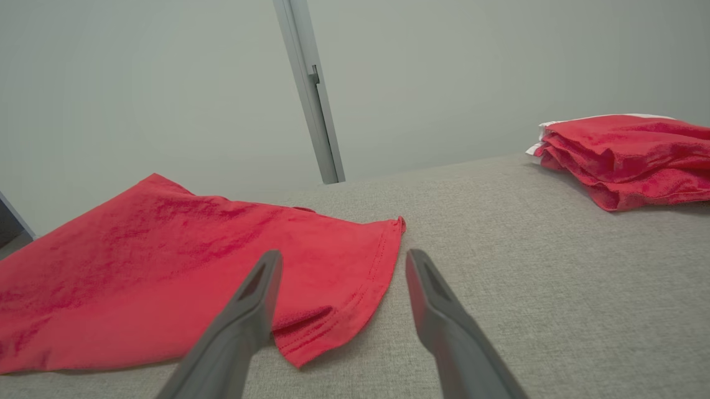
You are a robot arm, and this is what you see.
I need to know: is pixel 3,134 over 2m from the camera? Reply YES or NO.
NO
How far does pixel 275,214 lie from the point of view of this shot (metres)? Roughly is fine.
0.29m
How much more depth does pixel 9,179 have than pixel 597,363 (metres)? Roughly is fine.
0.67m
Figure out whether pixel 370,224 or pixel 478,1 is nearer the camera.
pixel 370,224
